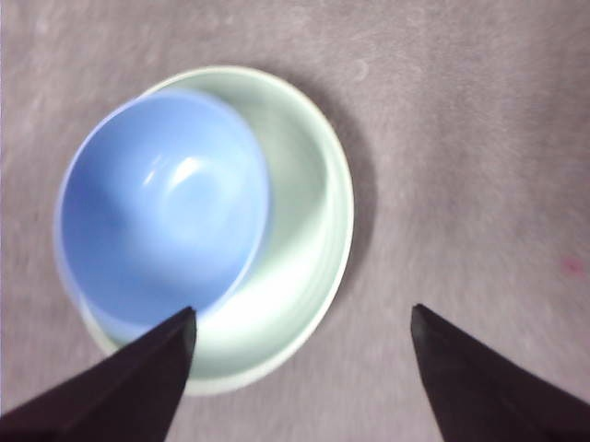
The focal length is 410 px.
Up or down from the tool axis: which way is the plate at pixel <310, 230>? down
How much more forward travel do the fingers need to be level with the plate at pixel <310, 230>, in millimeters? roughly 141 mm
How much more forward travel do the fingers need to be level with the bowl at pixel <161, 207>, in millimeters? roughly 182 mm
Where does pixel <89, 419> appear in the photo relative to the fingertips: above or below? below
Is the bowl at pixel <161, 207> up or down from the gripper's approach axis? down
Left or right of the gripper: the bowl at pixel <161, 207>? left
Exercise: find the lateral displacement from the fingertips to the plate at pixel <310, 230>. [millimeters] right 4 mm
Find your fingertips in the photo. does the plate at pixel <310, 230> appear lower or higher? higher
